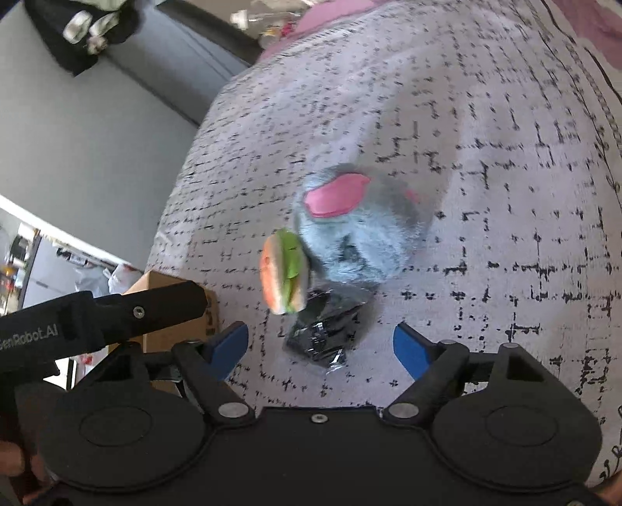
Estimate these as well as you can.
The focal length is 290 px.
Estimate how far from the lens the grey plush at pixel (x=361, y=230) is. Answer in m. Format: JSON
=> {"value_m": 0.173}
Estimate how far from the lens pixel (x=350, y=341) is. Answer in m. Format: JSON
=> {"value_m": 0.217}
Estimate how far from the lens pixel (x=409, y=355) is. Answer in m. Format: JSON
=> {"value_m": 0.106}
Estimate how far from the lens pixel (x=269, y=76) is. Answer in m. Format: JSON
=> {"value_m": 0.491}
